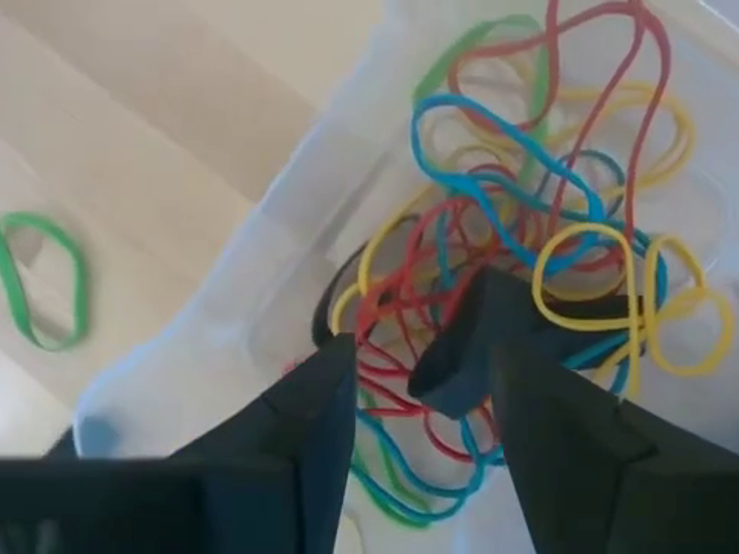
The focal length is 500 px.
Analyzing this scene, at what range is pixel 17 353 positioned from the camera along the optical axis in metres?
0.252

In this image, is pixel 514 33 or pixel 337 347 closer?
pixel 337 347

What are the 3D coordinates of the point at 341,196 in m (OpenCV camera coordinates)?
(-0.011, -0.032, 0.200)

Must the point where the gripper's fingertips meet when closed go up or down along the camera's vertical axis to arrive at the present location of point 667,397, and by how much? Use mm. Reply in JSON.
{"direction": "down", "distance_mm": 27}

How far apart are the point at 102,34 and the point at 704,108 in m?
0.236

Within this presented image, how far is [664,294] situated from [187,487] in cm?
16.9

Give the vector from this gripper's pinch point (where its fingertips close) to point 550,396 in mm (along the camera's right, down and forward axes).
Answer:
(14, 0, -33)

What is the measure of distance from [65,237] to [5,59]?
83 mm

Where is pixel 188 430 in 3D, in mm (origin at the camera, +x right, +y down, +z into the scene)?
(-84, 71, 235)

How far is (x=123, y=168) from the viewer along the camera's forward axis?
0.727ft

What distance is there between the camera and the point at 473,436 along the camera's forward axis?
195 mm

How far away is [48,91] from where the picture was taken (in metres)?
0.224

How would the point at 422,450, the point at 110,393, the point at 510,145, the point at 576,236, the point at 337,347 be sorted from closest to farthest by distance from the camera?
the point at 337,347 → the point at 576,236 → the point at 510,145 → the point at 422,450 → the point at 110,393

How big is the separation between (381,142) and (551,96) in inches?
2.50

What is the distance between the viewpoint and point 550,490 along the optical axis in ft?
0.253

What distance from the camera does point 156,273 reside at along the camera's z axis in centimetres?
22.6

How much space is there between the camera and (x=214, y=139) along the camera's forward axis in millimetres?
209

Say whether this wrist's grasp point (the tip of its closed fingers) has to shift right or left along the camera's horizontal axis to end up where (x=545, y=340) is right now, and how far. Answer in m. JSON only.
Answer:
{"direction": "right", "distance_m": 0.043}

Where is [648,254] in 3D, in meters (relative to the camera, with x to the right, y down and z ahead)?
(0.092, -0.007, 0.163)

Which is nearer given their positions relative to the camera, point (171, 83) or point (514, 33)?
point (514, 33)

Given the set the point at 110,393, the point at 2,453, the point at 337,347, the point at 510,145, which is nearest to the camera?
the point at 337,347

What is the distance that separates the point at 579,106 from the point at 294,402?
153 mm

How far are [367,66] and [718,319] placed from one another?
0.157m

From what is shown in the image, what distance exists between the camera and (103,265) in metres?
0.232

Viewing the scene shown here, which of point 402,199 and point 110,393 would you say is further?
point 110,393

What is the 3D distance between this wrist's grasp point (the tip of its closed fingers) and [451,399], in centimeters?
6.4

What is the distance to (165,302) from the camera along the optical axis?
22.7 cm
